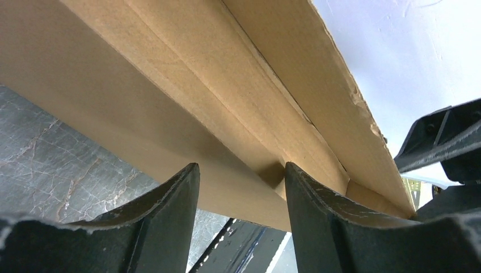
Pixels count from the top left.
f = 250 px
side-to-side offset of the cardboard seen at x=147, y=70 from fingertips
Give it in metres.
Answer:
For the cardboard seen at x=147, y=70: 0.037 m left.
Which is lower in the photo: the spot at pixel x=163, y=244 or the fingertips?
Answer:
In the photo, the spot at pixel x=163, y=244 appears lower than the fingertips.
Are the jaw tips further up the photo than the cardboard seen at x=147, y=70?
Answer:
No.
